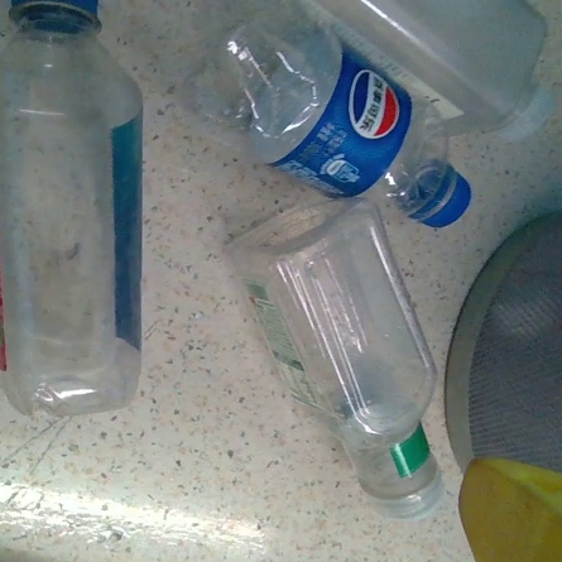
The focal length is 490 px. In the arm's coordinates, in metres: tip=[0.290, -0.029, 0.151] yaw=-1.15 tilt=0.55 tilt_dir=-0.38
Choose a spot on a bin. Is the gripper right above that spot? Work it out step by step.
Bin: pixel (542, 341)
Where the gripper would land: (97, 349)
Gap right in the picture ≈ 0.219 m
Gap up in the picture ≈ -0.004 m
Picture right, in the arm's axes = (cos(yaw), sin(yaw)) = (cos(-1.15), sin(-1.15)) = (0.408, -0.913)
Picture up, in the arm's axes = (-sin(yaw), cos(yaw)) = (0.913, 0.408)
Move = gap right × picture right + gap up × picture up = 0.219 × (0.408, -0.913) + (-0.004) × (0.913, 0.408) = (0.086, -0.202) m
Target = tip + move = (0.290, -0.029) + (0.086, -0.202) = (0.376, -0.231) m
Distance to move = √(0.086² + (-0.202)²) = 0.220 m
Lined up (within 0.02 m)? 0.220 ≥ 0.02, so no
